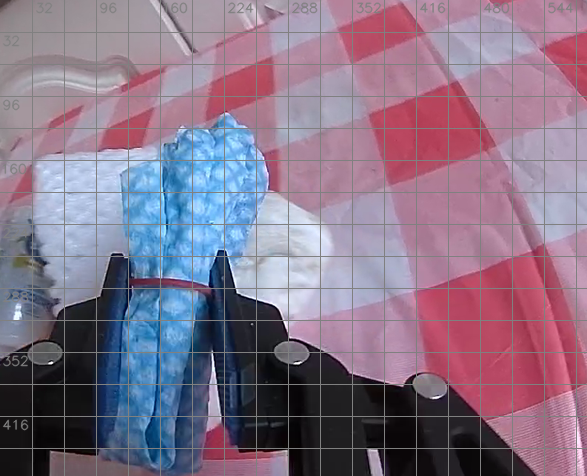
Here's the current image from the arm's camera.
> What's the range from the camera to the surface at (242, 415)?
7.4cm
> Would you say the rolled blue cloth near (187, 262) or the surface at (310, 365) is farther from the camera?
the rolled blue cloth near (187, 262)
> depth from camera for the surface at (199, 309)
10.2cm
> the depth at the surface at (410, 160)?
21.0cm
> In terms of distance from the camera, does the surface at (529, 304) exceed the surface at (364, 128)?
nope
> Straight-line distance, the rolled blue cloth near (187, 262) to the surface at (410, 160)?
14.0cm
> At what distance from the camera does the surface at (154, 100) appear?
36.4cm
